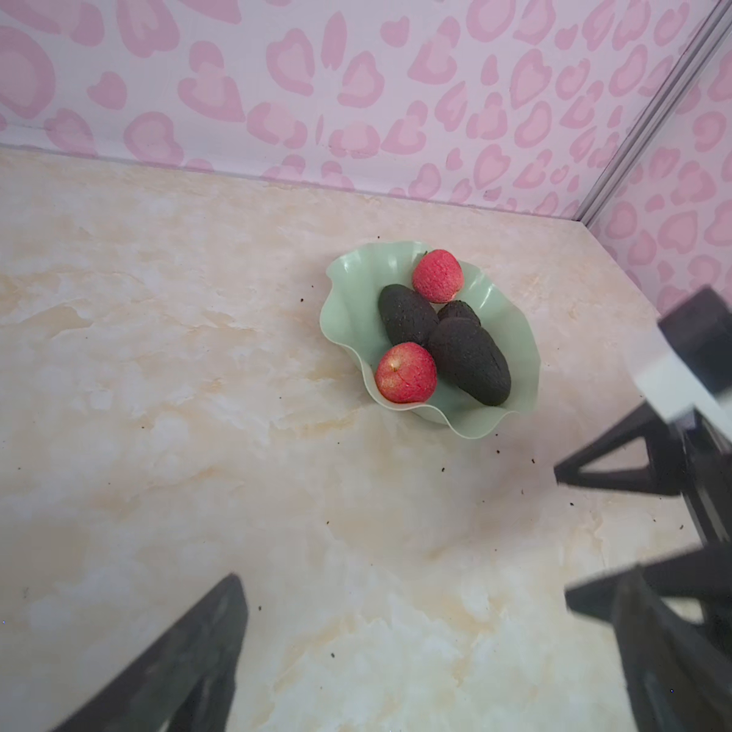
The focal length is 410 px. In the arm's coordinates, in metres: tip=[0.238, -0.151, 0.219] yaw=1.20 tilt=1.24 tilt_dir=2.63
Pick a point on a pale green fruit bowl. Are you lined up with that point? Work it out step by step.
Pale green fruit bowl: pixel (348, 285)
Going straight down, the gripper lands at: (287, 707)
Gap right in the image ≈ -0.014 m, ignoring height (the point only appears right of the landing spot because of the viewpoint)
Gap up in the image ≈ 0.298 m
Image right, in the arm's axes = (cos(yaw), sin(yaw)) = (cos(1.20), sin(1.20)) = (0.362, 0.932)
Image up, in the arm's axes = (-sin(yaw), cos(yaw)) = (-0.932, 0.362)
Move = gap right · image right + gap up · image up = -0.014 · (0.362, 0.932) + 0.298 · (-0.932, 0.362) = (-0.283, 0.095) m
Goal = tip + move = (0.238, -0.151) + (-0.283, 0.095) = (-0.045, -0.056) m
Length of the move = √((-0.283)² + 0.095²) = 0.299 m
Lined up (within 0.02 m)? 0.299 ≥ 0.02, so no
